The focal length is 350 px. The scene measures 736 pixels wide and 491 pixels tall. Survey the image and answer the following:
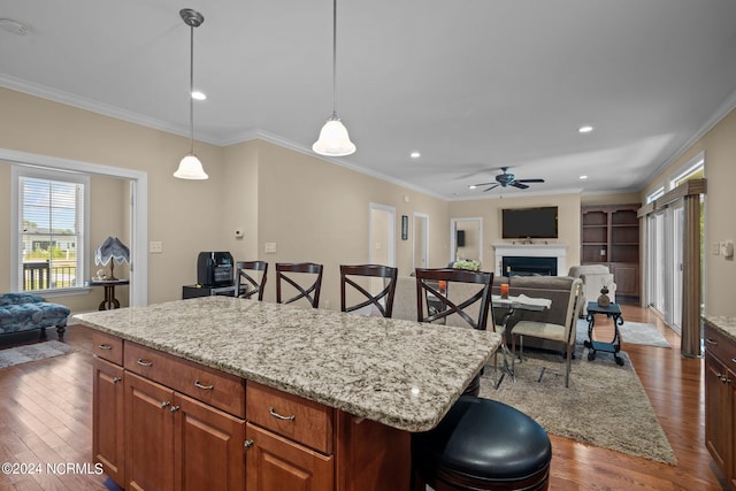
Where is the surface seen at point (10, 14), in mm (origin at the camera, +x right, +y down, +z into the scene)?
(-2096, -1357, 2084)

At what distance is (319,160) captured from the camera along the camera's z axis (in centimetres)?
515

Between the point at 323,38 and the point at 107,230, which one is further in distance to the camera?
the point at 107,230

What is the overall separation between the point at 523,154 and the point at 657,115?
172cm

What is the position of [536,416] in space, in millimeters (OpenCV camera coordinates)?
(1204, 1225, 2537)

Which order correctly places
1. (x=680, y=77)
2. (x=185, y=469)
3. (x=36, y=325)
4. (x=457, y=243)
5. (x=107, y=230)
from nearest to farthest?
(x=185, y=469), (x=680, y=77), (x=36, y=325), (x=107, y=230), (x=457, y=243)

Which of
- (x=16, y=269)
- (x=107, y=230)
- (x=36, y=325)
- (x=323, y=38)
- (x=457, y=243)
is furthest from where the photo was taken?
(x=457, y=243)

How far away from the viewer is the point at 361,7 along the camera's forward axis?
79.0 inches

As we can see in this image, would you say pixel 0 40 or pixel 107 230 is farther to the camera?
pixel 107 230

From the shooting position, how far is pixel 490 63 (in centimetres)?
263

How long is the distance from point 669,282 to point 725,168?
2.61 metres

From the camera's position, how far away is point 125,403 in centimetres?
158

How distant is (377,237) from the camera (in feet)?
26.7

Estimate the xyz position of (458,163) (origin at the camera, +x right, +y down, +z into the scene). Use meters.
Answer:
(1.47, -1.33, 5.78)

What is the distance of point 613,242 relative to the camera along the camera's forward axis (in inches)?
320

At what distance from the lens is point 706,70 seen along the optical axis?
106 inches

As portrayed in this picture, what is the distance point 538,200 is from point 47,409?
353 inches

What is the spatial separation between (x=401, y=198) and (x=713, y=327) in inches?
225

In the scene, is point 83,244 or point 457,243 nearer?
point 83,244

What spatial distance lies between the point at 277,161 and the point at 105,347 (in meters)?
3.18

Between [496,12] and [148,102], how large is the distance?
311 centimetres

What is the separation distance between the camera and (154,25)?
220cm

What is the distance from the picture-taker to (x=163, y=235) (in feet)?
13.0
